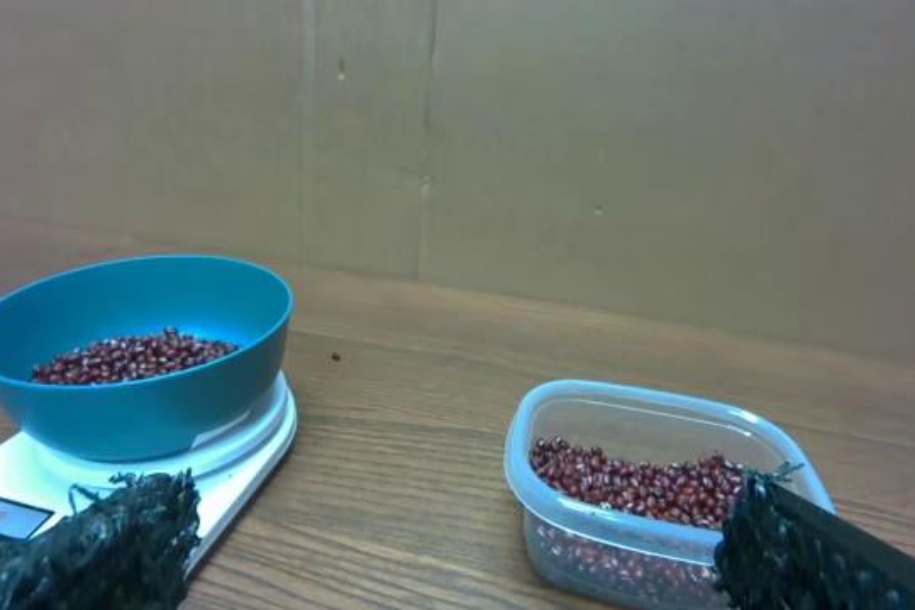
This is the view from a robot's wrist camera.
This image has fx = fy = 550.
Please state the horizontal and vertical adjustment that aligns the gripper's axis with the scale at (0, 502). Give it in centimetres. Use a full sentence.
Before approaching the scale, the arm must first move 24.7 centimetres to the left and 14.4 centimetres down.
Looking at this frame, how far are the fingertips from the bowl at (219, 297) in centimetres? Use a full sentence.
The Euclidean distance from the gripper fingertips to the bowl at (219, 297) is 35.8 centimetres.
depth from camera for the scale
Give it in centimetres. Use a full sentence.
Along the camera's viewing axis, the scale is 28.7 centimetres out.
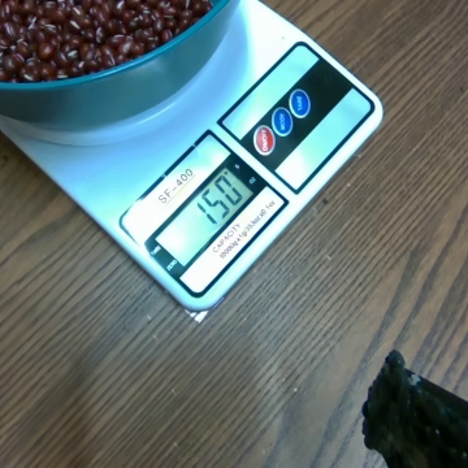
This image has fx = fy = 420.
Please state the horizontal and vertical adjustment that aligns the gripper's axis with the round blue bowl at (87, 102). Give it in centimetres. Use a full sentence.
Before approaching the round blue bowl, the arm must first move 3.2 centimetres to the left and 4.8 centimetres up.
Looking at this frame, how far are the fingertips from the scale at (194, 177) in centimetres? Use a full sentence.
The Euclidean distance from the gripper fingertips to the scale is 13.5 centimetres.
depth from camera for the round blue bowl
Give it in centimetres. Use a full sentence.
Along the camera's viewing axis, the round blue bowl is 15.6 centimetres out.
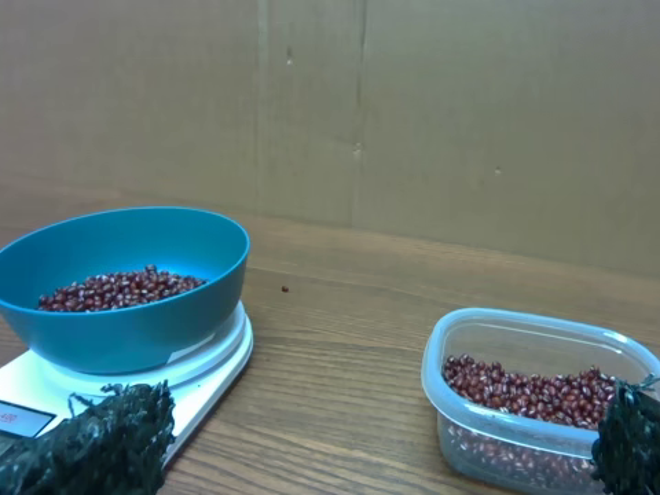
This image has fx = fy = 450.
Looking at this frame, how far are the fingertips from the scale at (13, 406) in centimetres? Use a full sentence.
The Euclidean distance from the gripper fingertips to the scale is 32.0 centimetres.
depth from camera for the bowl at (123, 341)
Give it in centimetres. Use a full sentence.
Along the camera's viewing axis, the bowl at (123, 341) is 27.0 centimetres out.
